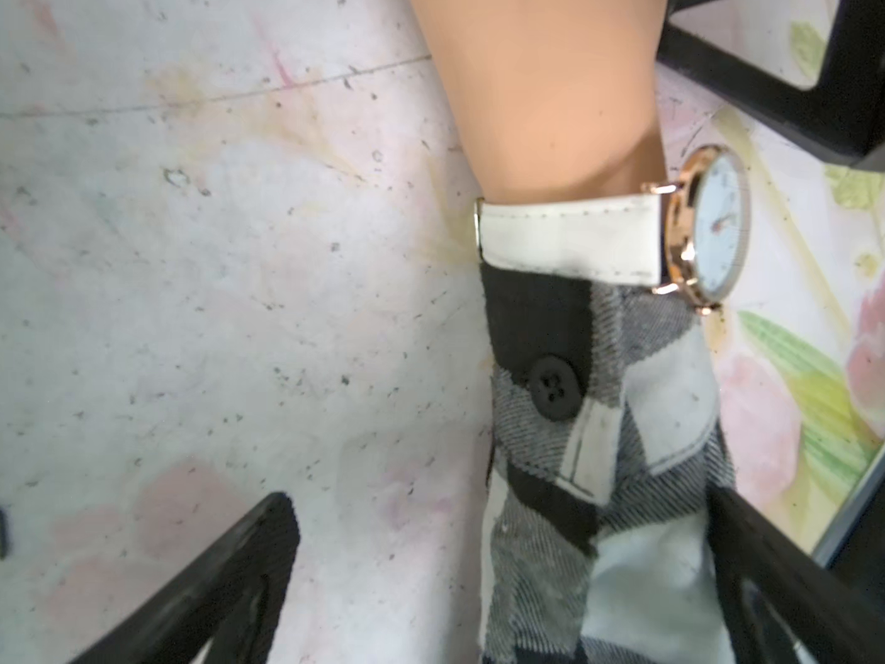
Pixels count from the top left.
I want to point straight at the checked sleeve at column 610, row 432. In my camera view, up or down? up
How far must the jaws travel forward to reach the level of the watch at column 712, row 229? Give it in cm. No need to be exact. 2 centimetres
What's the sideways correction so the jaws line up with the checked sleeve at column 610, row 432? Give it in cm. No need to be exact. right by 2 centimetres
Looking through the wrist camera, do I go up or down to face the watch at column 712, row 229 head-on? up
Relative to the gripper, how far over to the left or right is the watch at column 712, row 229? Give it in cm. No need to be exact. right by 4 centimetres
